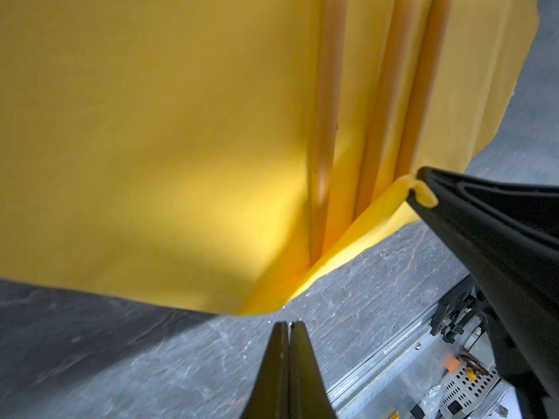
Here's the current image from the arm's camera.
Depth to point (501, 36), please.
0.114 m.
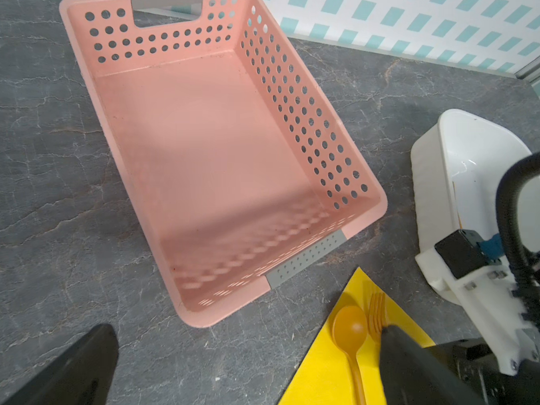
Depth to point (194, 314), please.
0.176 m.
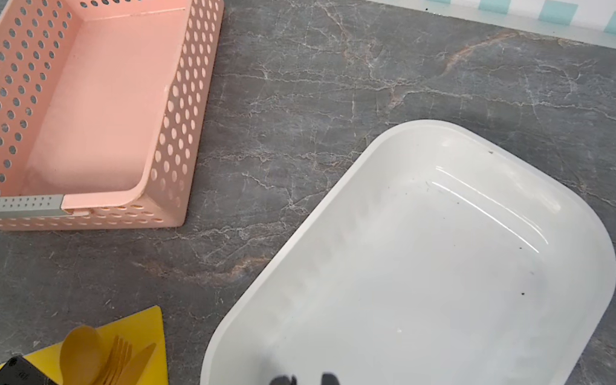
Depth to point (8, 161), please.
0.404 m.
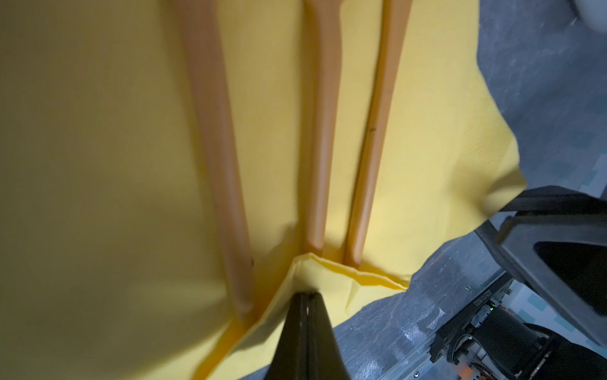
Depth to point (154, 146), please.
0.050 m.
